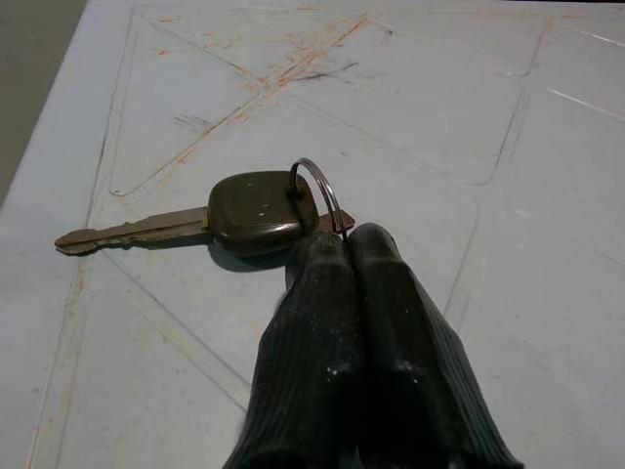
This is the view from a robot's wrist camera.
checking depth order, point (250, 155) or point (490, 326) nearer the camera?
point (490, 326)
checking depth order, point (165, 406) or point (516, 277) nearer the camera?
point (165, 406)
checking depth order, point (373, 147) or point (602, 344) nearer the camera?
point (602, 344)
I'd like to know the distance between point (591, 143) and point (516, 277). I need it in inches. Leave out the unit.
4.1
how far away is point (591, 143) from the camera in this shot
I need it in inches. Leave out the unit.
7.3
Work out how far point (490, 326) is from point (602, 344). I need it in inches. Leave out the unit.
1.3
Q: distance between point (373, 147) and point (250, 155)? I need it in inches. Leave out the unit.
2.0
